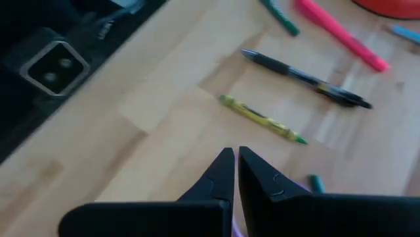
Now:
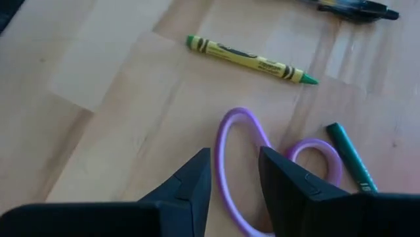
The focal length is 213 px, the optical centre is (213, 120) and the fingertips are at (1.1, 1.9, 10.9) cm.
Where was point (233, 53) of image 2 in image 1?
[251, 112]
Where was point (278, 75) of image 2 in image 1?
[280, 133]
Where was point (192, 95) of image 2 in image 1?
[217, 136]
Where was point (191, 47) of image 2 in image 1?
[223, 102]
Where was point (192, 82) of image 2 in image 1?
[219, 127]
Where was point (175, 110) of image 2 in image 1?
[203, 144]
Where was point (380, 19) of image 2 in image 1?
[360, 106]
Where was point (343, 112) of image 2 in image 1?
[323, 168]
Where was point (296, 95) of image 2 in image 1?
[290, 150]
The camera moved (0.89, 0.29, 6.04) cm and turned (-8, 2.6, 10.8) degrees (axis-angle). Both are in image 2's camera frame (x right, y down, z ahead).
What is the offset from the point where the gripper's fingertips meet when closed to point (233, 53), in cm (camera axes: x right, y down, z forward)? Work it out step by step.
Match in image 1: (251, 112)
Lens distortion: small
Corrected for the turn = (251, 112) rotated by (8, -2.6, -10.8) degrees = (237, 76)
Disparity in y = 76 - 53 = 23 px
Pixels from centre = 76 - 120 = -44 px
Depth = (focal length × move down - pixels from centre × move ahead) / disparity = (213 × 0.29 - (-44) × 6.04) / 23 = (61.77 - (-265.76)) / 23 = 327.53 / 23 = 14.2 cm
Right of the camera = (x - centre x) × depth / focal length = (233 - 213) × 14.2 / 213 = 1.3 cm
Down from the camera = (y - centre y) × depth / focal length = (53 - 120) × 14.2 / 213 = -4.5 cm
Offset = (right, down, depth) - fingertips = (1.3, -4.5, 14.2) - (1.1, 1.9, 10.9) = (0.2, -6.4, 3.3) cm
Between the fingers? no
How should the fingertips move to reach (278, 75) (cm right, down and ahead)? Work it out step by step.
Match in image 1: (280, 133)
Lens distortion: small
Corrected for the turn = (280, 133) rotated by (8, -2.6, -10.8) degrees = (268, 92)
Disparity in y = 92 - 75 = 17 px
Pixels from centre = 92 - 120 = -28 px
Depth = (focal length × move down - pixels from centre × move ahead) / disparity = (213 × 0.29 - (-28) × 6.04) / 17 = (61.77 - (-169.12)) / 17 = 230.89 / 17 = 13.6 cm
Right of the camera = (x - centre x) × depth / focal length = (278 - 213) × 13.6 / 213 = 4.2 cm
Down from the camera = (y - centre y) × depth / focal length = (75 - 120) × 13.6 / 213 = -2.9 cm
Offset = (right, down, depth) - fingertips = (4.2, -2.9, 13.6) - (1.1, 1.9, 10.9) = (3.1, -4.8, 2.7) cm
Between the fingers? no
